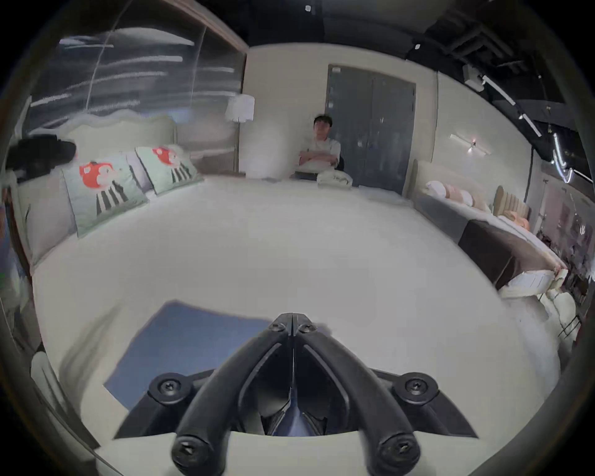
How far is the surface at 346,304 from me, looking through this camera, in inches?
10.4 in
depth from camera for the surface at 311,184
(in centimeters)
114.1 cm
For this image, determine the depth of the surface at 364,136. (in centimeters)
226.2 cm
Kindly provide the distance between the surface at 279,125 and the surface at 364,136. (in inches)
51.9 in
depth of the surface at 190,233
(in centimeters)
43.1 cm
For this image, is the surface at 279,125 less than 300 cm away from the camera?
Yep
